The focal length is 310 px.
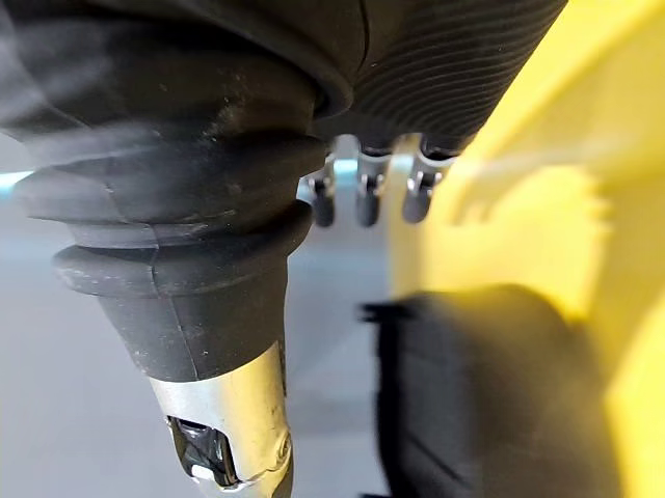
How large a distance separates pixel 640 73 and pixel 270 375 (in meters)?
0.24

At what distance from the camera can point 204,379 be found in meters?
0.07

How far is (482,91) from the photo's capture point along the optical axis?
77 millimetres

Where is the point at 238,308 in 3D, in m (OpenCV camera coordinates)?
(-0.018, 0.010, 0.066)

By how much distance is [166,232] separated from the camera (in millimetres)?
55

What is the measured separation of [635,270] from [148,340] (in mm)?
230

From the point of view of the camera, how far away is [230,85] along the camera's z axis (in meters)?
0.05

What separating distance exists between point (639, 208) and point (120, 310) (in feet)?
0.79

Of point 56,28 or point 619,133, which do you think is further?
point 619,133

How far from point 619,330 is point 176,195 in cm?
22.9

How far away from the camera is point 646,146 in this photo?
16.4 cm

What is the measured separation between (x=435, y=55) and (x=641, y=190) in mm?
182

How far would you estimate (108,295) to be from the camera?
0.06 m

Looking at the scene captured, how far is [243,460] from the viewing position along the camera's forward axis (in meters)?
0.08

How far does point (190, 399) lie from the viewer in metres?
0.07

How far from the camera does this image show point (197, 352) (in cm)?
6.7

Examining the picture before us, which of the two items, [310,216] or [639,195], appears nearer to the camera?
[310,216]

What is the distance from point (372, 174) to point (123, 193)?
4.91 inches

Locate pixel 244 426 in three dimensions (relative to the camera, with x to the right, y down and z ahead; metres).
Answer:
(-0.021, 0.043, 0.081)

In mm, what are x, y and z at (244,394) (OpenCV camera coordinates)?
(-20, 33, 77)

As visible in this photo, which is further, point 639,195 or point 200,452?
point 639,195

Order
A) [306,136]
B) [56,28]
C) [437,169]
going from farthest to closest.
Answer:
[437,169] > [306,136] > [56,28]

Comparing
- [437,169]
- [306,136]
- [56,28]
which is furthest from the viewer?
[437,169]
